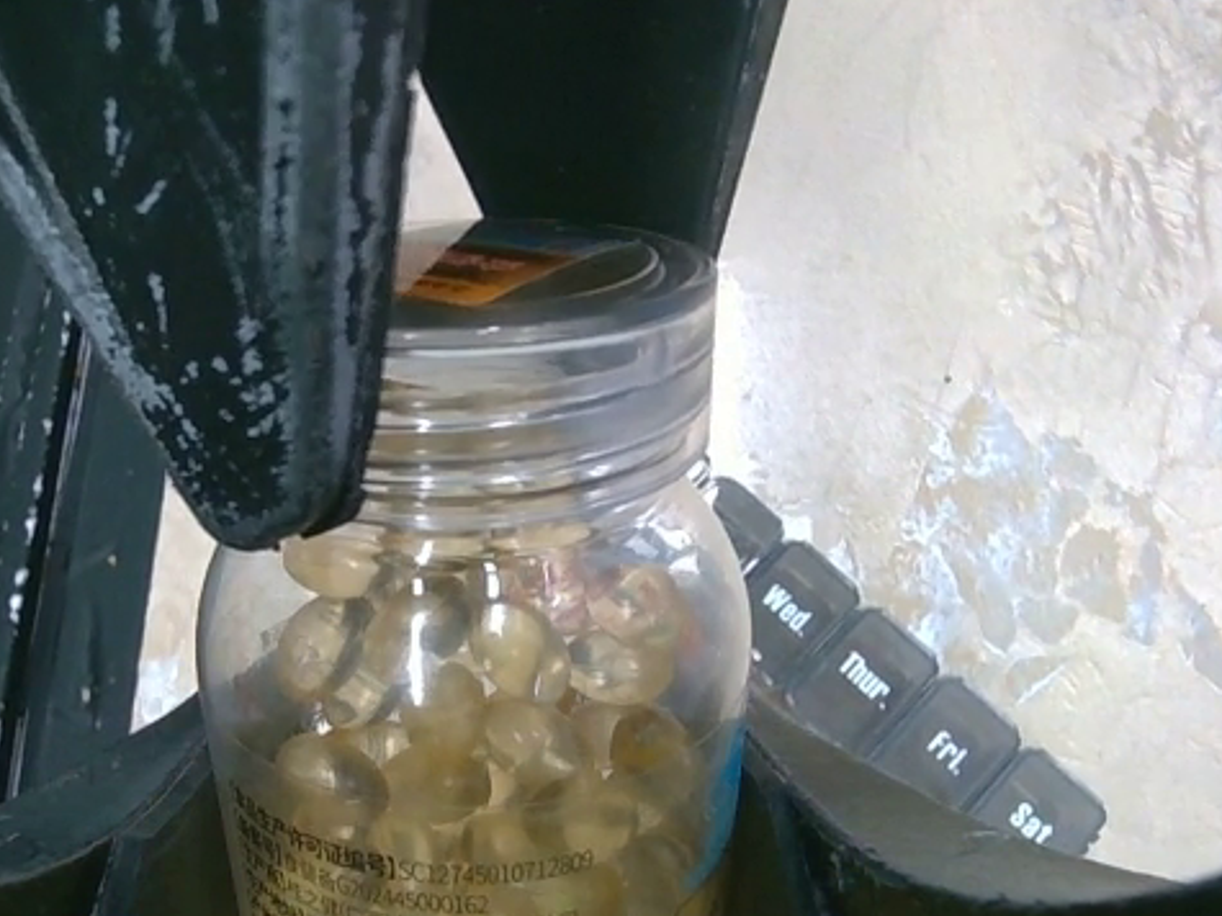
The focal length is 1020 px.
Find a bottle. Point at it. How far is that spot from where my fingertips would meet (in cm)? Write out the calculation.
Where the fingertips would meet: at (484, 660), depth ≈ 14.9 cm
Bottle: at (477, 690), depth ≈ 8.0 cm
Forward = object depth - fingertip depth = 8.0 - 14.9 = -6.9 cm
Right of the fingertips ≈ 0.0 cm
Down from the fingertips ≈ -0.6 cm
Straight-line distance = √(forward² + right² + down²) = √((-6.9)² + 0.0² + (-0.6)²) = 6.9 cm
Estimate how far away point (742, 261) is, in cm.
34.2
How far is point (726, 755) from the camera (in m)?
0.095
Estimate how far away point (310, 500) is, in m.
0.069
